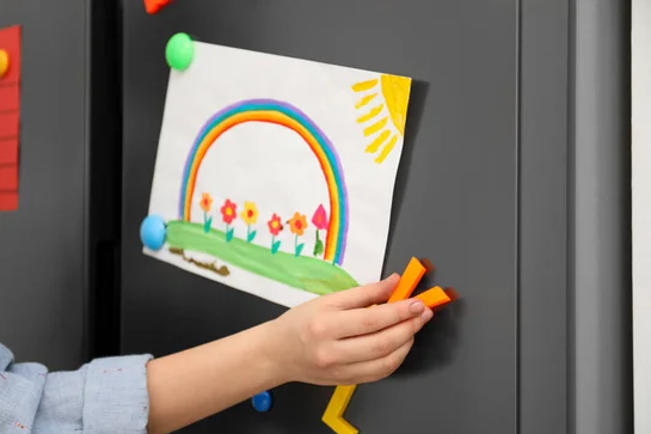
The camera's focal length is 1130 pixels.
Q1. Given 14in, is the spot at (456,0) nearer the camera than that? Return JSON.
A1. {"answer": false}

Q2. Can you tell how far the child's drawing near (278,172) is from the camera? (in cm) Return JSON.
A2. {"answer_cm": 96.5}

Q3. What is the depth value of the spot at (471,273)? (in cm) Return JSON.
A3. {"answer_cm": 85.4}

